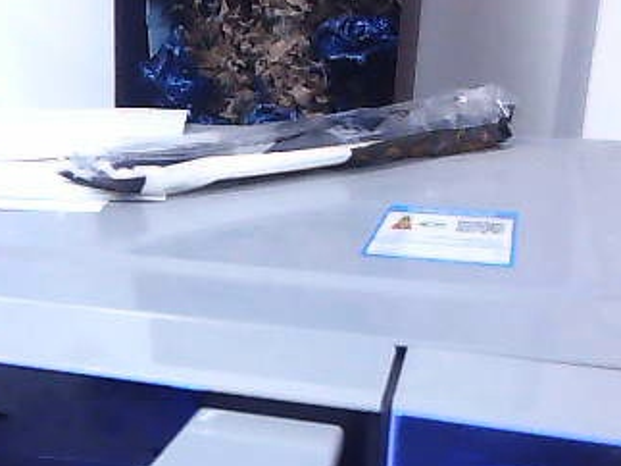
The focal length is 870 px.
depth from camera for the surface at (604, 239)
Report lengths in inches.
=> The surface at (604, 239) sits about 11.6 in away.
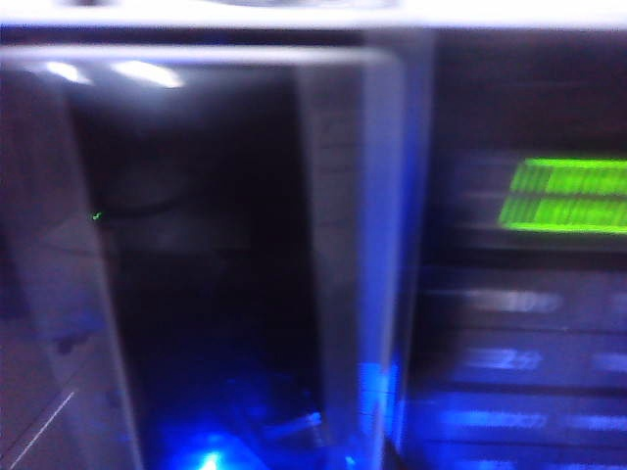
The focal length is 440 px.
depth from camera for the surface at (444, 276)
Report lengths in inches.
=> The surface at (444, 276) sits about 3.5 in away.
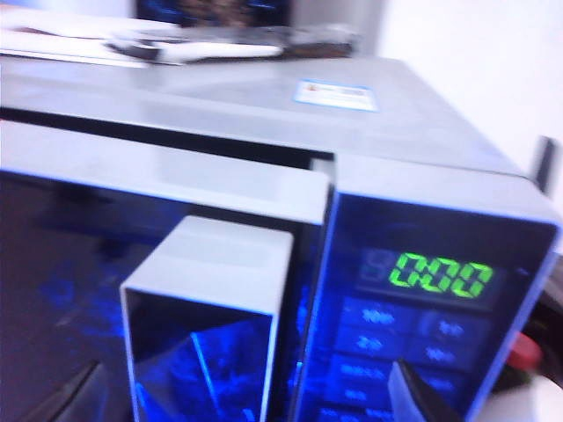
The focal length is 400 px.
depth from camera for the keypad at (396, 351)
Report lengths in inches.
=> The keypad at (396, 351) sits about 6.4 in away.
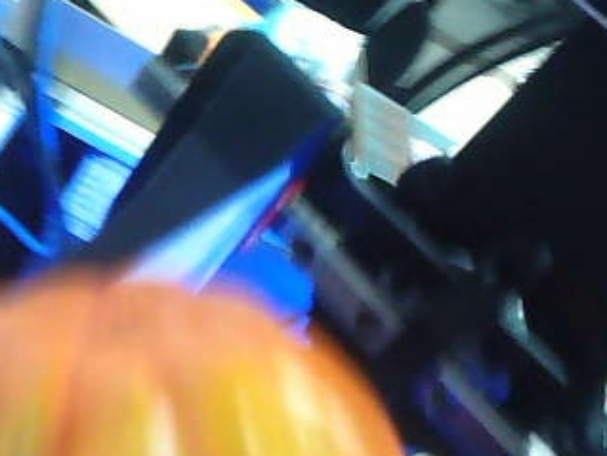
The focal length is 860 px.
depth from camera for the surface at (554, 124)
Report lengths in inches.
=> The surface at (554, 124) sits about 6.6 in away.
